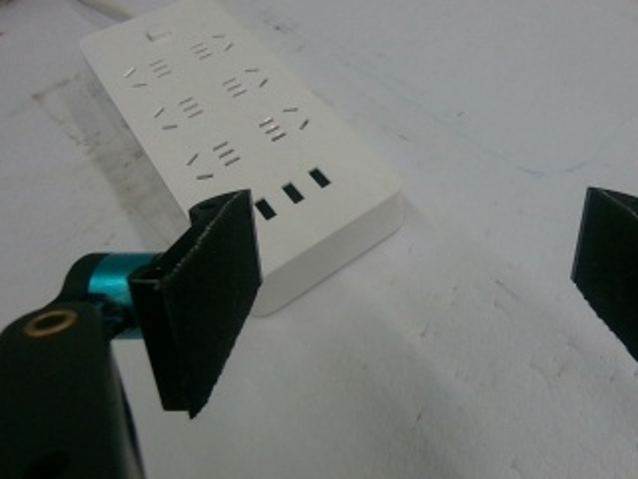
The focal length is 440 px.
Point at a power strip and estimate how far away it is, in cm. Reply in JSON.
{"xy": [234, 128], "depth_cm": 21.3}
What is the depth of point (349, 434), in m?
0.162
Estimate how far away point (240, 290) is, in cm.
10.2
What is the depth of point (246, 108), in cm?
22.1
